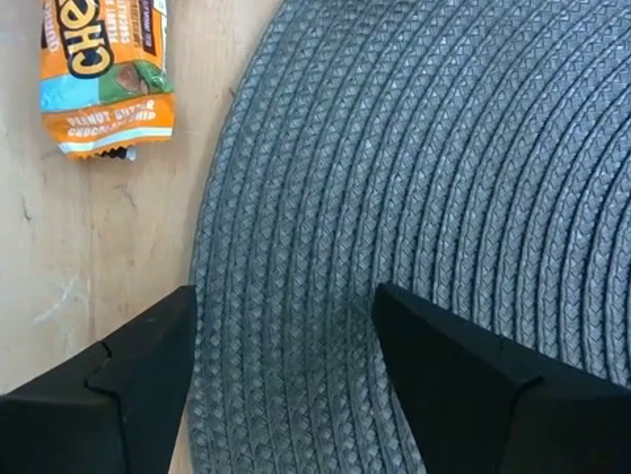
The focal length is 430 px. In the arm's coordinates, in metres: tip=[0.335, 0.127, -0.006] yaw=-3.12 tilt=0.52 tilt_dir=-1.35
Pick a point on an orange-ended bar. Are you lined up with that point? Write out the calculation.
Orange-ended bar: pixel (101, 79)
Spot straight below the gripper: (296, 307)
Error right in the image ≈ -0.049 m
Error up in the image ≈ 0.057 m
Image right, in the arm's axes = (cos(yaw), sin(yaw)) = (cos(-3.12), sin(-3.12)) = (-1.000, -0.022)
Image up, in the arm's axes = (-sin(yaw), cos(yaw)) = (0.022, -1.000)
Move = error right × image right + error up × image up = -0.049 × (-1.000, -0.022) + 0.057 × (0.022, -1.000) = (0.050, -0.056) m
New position = tip + move = (0.335, 0.127) + (0.050, -0.056) = (0.385, 0.071) m
Length of the move = √(0.050² + (-0.056)²) = 0.075 m
Lined up (within 0.02 m)? 0.075 ≥ 0.02, so no
